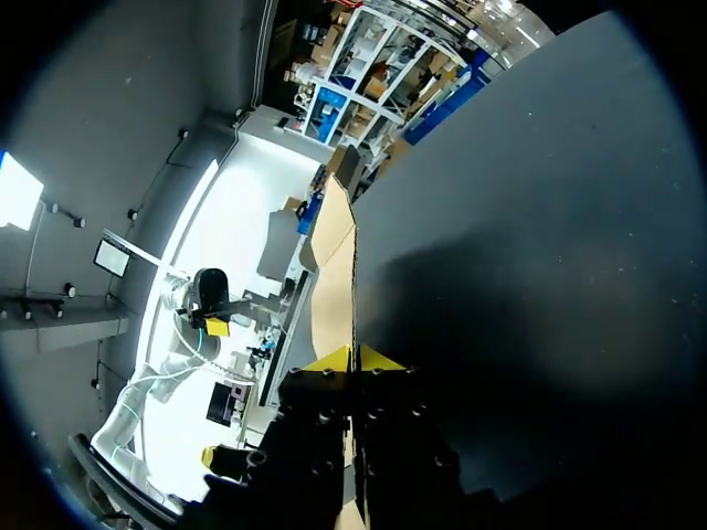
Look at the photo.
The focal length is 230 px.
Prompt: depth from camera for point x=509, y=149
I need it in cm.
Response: 16

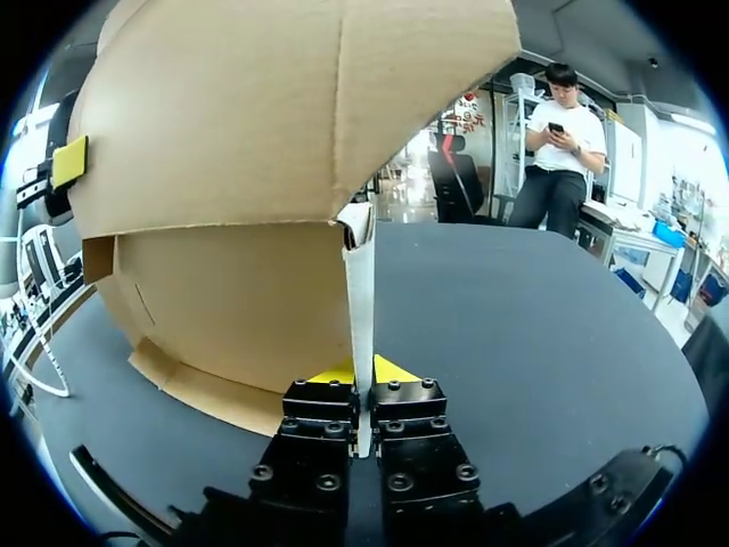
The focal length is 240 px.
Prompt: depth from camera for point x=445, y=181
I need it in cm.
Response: 163

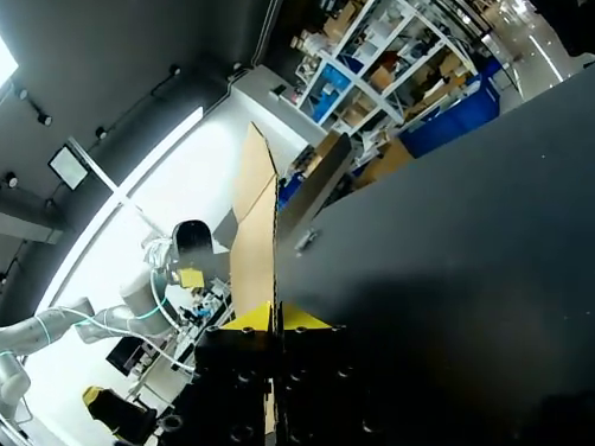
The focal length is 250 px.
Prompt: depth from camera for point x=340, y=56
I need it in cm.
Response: 242

